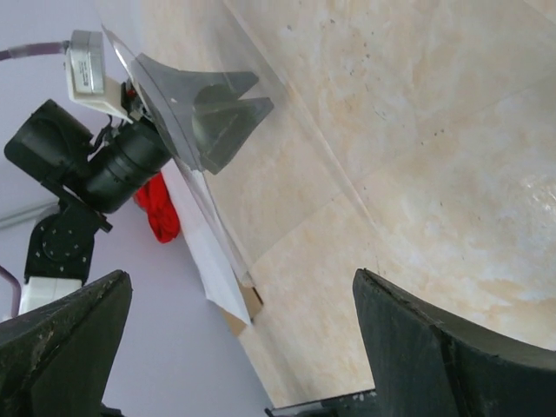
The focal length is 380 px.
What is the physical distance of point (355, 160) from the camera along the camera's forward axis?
31.7 centimetres

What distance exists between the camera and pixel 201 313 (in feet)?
3.12

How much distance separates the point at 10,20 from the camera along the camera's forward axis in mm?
590

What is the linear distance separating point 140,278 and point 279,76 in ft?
0.94

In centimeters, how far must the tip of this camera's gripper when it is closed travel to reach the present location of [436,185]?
16.7

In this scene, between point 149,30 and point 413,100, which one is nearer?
point 413,100

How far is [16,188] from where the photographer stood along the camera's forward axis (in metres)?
0.89

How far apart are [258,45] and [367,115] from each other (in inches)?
6.09

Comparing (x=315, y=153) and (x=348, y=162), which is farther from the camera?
(x=315, y=153)

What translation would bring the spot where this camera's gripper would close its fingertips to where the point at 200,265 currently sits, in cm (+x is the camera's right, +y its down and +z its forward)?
(-18.7, 12.5, 80.7)

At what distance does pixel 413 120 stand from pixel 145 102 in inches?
8.41

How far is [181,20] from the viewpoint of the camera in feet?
1.67

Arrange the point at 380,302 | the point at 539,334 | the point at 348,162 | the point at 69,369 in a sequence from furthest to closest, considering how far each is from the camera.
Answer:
the point at 348,162 → the point at 539,334 → the point at 380,302 → the point at 69,369

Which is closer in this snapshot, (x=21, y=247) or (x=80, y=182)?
(x=80, y=182)

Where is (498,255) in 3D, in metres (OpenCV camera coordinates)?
(0.136, 0.029, 0.240)

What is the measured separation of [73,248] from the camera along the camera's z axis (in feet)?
1.15

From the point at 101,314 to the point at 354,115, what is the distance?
25.0cm

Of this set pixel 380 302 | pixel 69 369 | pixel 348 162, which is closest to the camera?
pixel 69 369

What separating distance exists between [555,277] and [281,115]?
0.26 meters

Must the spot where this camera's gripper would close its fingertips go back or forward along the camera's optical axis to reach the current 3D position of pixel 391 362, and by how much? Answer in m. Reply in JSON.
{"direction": "back", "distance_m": 0.056}

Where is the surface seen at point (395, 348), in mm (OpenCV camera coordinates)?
(27, 33, 89)

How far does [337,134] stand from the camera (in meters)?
0.33

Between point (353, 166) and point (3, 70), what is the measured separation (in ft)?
2.26

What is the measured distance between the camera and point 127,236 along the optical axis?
100.4 centimetres

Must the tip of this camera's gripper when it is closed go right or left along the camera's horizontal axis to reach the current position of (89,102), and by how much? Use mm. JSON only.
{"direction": "left", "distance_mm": 139}

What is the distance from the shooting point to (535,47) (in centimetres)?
18.1

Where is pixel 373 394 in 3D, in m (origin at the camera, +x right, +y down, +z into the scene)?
(0.026, 0.051, 0.104)
